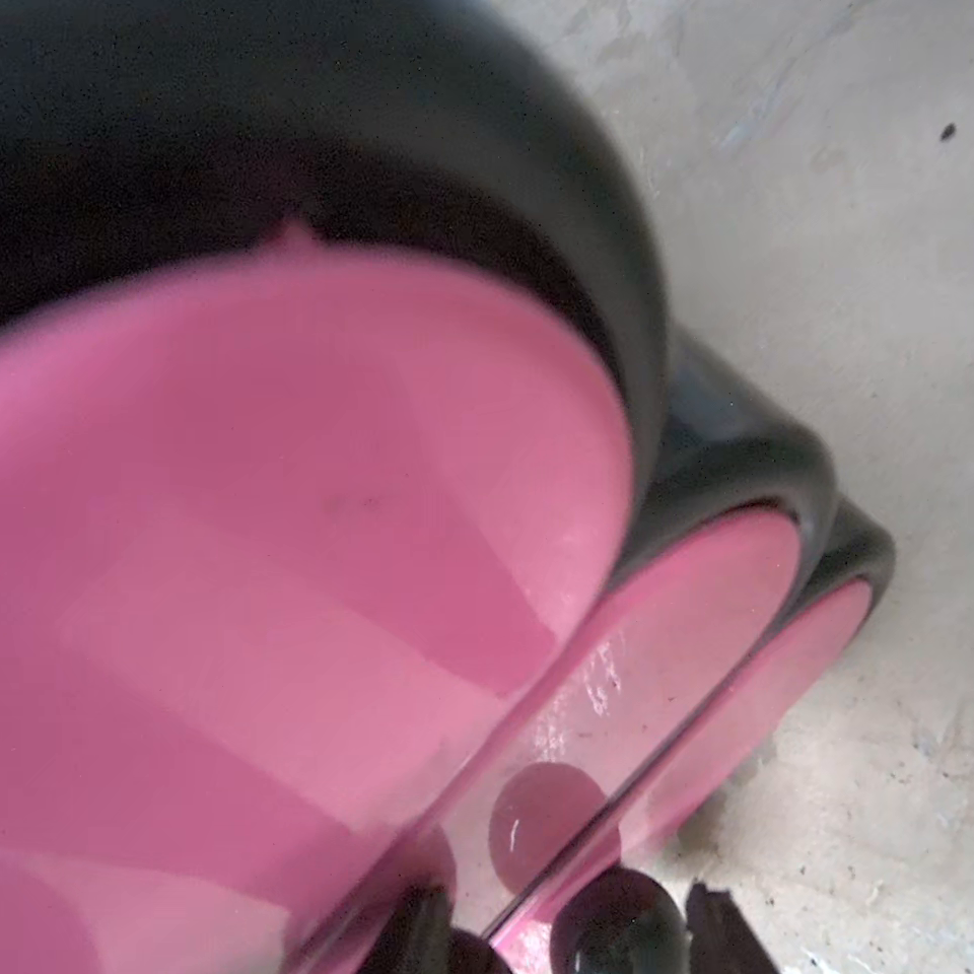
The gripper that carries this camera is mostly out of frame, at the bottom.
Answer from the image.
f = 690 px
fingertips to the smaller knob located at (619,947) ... 5.5 centimetres
